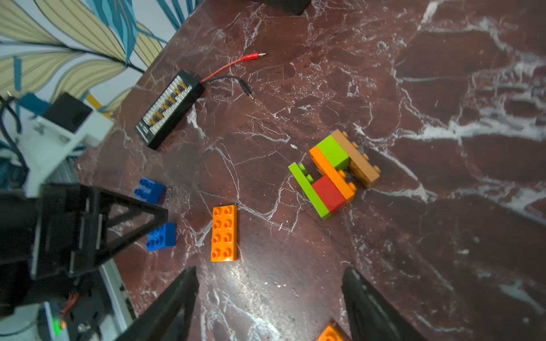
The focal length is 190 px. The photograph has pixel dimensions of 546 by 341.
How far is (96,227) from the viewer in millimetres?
162

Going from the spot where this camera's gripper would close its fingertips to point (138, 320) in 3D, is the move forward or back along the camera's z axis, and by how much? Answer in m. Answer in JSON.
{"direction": "back", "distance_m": 0.031}

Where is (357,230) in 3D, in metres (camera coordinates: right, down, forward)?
(0.095, 0.063, 0.205)

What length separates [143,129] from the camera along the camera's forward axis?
1.167ft

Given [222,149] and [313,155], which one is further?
[222,149]

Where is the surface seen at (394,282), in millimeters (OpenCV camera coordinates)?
(120, 101, 181)

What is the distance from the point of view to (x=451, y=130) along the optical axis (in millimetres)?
202

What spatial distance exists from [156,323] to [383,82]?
296 mm

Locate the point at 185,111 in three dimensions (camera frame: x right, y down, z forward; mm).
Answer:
(-153, -96, 355)

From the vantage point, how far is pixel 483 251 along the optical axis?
6.57 inches

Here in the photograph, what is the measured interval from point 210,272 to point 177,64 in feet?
1.285

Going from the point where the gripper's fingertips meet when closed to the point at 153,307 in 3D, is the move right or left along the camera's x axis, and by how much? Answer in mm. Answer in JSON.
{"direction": "left", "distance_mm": 42}

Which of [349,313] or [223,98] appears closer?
[349,313]

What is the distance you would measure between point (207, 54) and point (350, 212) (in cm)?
37.9

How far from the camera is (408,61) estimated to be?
0.789 feet

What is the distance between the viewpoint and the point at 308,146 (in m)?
0.253

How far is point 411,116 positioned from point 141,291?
41.4 cm

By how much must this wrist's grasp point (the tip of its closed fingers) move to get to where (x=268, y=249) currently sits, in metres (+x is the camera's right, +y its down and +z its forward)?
(0.000, 0.041, 0.136)

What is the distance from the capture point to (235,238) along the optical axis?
0.245 metres

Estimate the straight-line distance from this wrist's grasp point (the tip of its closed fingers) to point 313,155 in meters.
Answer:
0.143

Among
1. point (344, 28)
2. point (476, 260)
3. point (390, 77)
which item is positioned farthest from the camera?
point (344, 28)

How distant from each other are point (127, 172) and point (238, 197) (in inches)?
9.73

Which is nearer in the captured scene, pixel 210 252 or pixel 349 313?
pixel 349 313

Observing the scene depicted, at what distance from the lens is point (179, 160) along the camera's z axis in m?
0.327

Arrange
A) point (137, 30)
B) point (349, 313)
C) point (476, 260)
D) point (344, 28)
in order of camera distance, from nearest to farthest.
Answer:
point (349, 313)
point (476, 260)
point (344, 28)
point (137, 30)

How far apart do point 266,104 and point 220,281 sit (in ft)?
0.783

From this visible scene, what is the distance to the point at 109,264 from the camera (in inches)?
12.63
